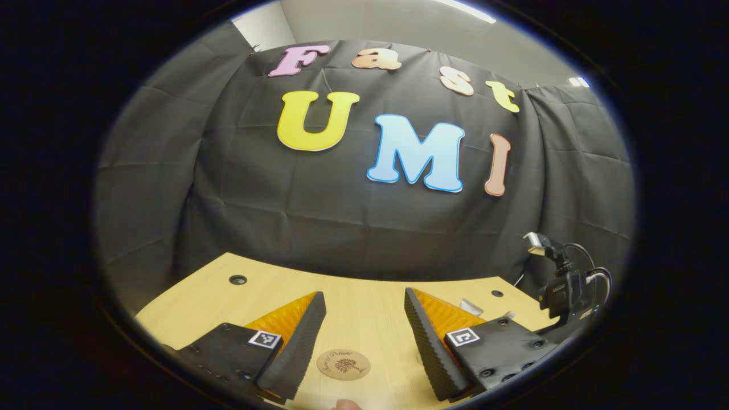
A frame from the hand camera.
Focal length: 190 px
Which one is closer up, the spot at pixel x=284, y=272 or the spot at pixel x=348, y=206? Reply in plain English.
Comparing the spot at pixel x=284, y=272 with the spot at pixel x=348, y=206, the nearer to the camera is the spot at pixel x=284, y=272.
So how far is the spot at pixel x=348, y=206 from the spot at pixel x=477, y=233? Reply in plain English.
Taking depth into account, the spot at pixel x=348, y=206 and the spot at pixel x=477, y=233 are 0.662 metres apart.
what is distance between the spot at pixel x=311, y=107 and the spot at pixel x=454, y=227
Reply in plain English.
The actual distance between the spot at pixel x=311, y=107 and the spot at pixel x=454, y=227 is close to 0.950 metres.
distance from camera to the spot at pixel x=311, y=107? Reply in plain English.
The range from the camera to the spot at pixel x=311, y=107 is 0.725 metres.
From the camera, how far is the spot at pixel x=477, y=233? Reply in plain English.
The spot at pixel x=477, y=233 has a depth from the camera of 0.779 metres.
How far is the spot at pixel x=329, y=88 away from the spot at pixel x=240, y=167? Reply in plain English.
The estimated distance from the spot at pixel x=240, y=167 to the spot at pixel x=329, y=88 is 0.621 metres.
